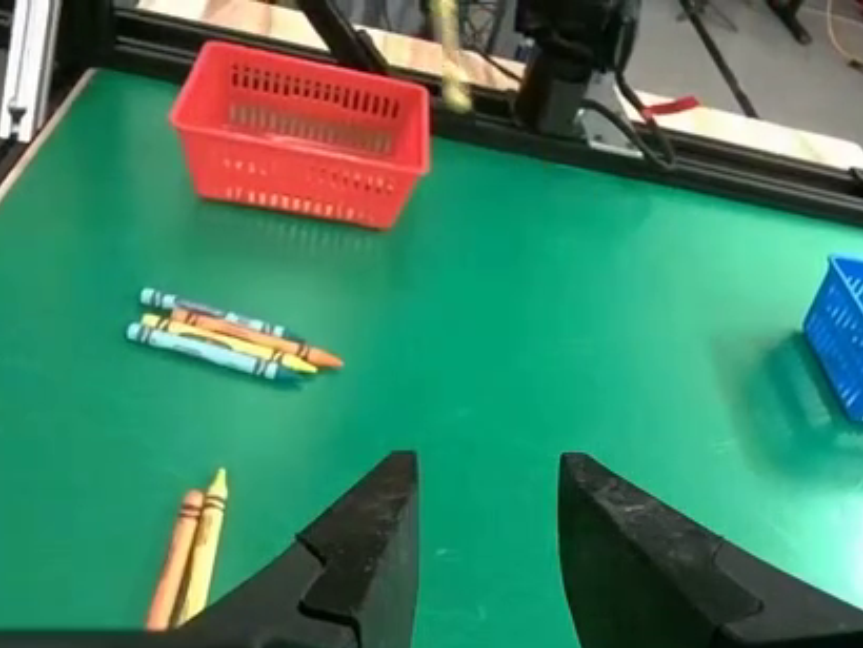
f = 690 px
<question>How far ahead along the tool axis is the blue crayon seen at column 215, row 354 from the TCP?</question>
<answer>23.3 centimetres</answer>
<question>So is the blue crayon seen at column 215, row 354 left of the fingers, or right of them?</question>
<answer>Left</answer>
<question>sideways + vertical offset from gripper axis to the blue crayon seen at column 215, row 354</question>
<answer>12.3 centimetres left; 5.8 centimetres down</answer>
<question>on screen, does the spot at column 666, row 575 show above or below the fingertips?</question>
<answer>Below</answer>
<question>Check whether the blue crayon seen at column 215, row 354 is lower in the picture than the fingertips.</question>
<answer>No</answer>
